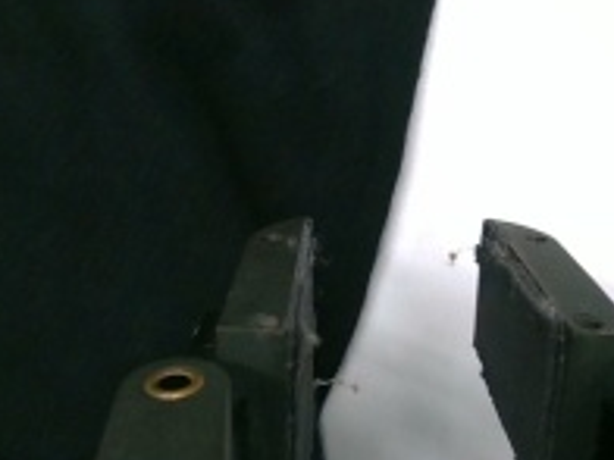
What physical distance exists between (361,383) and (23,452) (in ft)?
0.212

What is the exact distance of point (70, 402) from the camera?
0.133 metres

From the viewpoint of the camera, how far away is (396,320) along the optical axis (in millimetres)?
143

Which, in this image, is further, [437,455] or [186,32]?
[186,32]

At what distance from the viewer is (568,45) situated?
174 millimetres

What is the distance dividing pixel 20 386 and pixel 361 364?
0.220 ft

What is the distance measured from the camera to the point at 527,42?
17.6cm

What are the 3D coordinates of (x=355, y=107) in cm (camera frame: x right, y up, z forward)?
(1.2, 3.1, 17.1)

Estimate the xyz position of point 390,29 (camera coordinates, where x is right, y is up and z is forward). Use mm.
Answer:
(22, 53, 180)

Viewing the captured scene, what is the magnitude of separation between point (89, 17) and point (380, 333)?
11.5cm

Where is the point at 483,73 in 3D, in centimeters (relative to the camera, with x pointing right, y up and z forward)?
(4.6, 4.0, 17.3)

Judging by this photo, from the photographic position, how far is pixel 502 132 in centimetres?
16.5

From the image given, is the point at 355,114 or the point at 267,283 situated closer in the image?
the point at 267,283

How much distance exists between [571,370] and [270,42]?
0.132 m

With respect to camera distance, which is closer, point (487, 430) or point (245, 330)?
point (245, 330)

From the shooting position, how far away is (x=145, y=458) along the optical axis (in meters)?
0.060

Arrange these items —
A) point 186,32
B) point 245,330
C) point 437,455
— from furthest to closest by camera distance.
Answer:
point 186,32 > point 437,455 > point 245,330

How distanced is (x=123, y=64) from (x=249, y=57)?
0.032 m

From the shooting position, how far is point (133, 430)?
2.50 inches

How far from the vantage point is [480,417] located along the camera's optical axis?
0.133 metres

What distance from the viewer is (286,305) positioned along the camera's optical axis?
7.8 cm

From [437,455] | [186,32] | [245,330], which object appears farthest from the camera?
[186,32]

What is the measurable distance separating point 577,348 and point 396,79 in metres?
0.116
